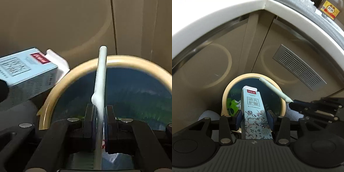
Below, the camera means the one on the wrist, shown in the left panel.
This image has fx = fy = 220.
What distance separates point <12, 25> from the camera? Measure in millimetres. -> Roughly 330 mm from the viewpoint.
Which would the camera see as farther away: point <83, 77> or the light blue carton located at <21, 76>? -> My answer is point <83, 77>.
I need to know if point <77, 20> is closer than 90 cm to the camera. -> yes
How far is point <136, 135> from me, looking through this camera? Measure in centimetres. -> 8.6 cm or so.
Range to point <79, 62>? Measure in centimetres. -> The camera is 47.9 cm from point <79, 62>.
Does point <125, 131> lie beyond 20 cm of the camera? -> no
